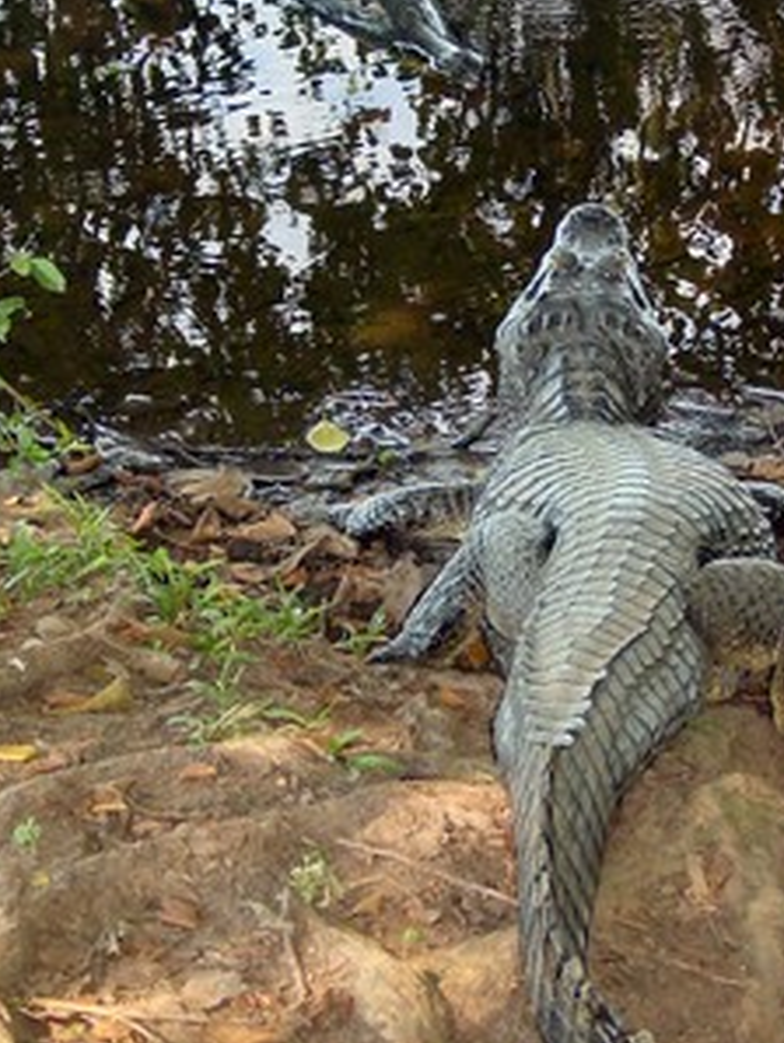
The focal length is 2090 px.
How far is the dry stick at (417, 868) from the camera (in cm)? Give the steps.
Edge pixels: (337, 837), (513, 902)
Actual span ≈ 27.5 cm
Apparent span = √((513 - 337)² + (902 - 837)²) = 188 px
Depth = focal length × actual span / apparent span = 2090 × 27.5 / 188 = 305.7 cm
